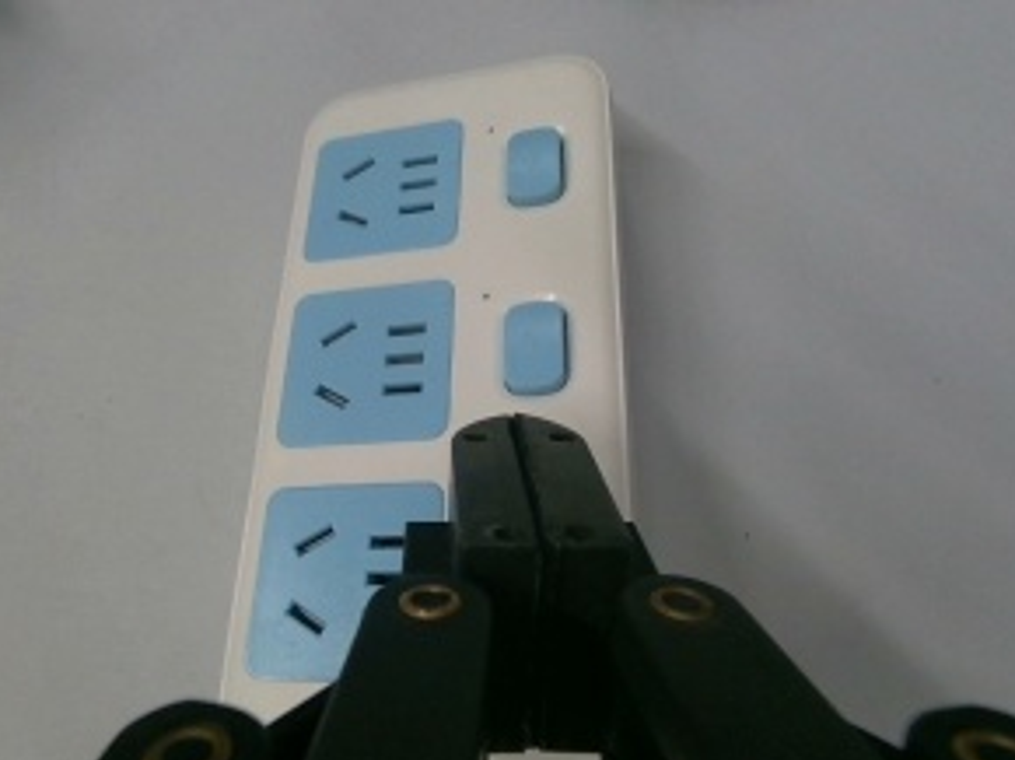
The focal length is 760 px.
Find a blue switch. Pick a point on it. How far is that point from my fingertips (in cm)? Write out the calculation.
Where the fingertips would meet: pixel (493, 464), depth ≈ 11.2 cm
Blue switch: pixel (533, 330), depth ≈ 13.9 cm
Forward = object depth - fingertip depth = 13.9 - 11.2 = 2.7 cm
Right of the fingertips ≈ 1.0 cm
Down from the fingertips ≈ -2.3 cm
Straight-line distance = √(forward² + right² + down²) = √(2.7² + 1.0² + (-2.3)²) = 3.7 cm
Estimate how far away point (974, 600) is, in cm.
12.9
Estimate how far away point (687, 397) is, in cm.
15.9
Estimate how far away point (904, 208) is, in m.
0.161
